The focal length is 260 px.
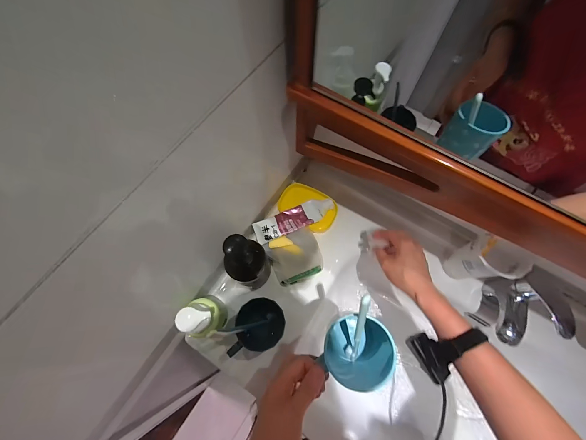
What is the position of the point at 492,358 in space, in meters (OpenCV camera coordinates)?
(0.257, 0.178, 0.328)

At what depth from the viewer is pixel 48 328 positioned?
0.30 metres

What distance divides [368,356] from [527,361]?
1.460 feet

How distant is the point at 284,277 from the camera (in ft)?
1.81

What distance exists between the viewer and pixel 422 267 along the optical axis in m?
0.42

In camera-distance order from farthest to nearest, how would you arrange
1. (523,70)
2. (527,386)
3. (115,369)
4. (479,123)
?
1. (523,70)
2. (479,123)
3. (115,369)
4. (527,386)

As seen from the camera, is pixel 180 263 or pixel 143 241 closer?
pixel 143 241

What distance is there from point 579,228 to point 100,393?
2.098 ft

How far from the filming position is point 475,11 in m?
1.12

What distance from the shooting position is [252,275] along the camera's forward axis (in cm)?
45.7

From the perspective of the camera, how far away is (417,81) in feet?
4.61

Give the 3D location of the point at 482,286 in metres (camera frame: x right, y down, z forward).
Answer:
(0.413, 0.146, 0.557)

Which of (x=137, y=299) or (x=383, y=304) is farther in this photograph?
(x=383, y=304)

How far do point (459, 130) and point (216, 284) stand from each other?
0.54 m

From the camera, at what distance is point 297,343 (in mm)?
520

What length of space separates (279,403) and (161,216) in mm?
321

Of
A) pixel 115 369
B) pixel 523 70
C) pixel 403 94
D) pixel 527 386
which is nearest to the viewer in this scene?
pixel 527 386

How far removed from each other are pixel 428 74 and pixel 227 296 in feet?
5.00

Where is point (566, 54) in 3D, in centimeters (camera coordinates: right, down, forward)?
(46.0, -27.8, 43.0)

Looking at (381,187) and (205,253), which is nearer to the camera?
(205,253)

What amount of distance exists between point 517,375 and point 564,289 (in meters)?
0.34

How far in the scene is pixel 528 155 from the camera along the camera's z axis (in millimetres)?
596

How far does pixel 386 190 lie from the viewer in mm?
602
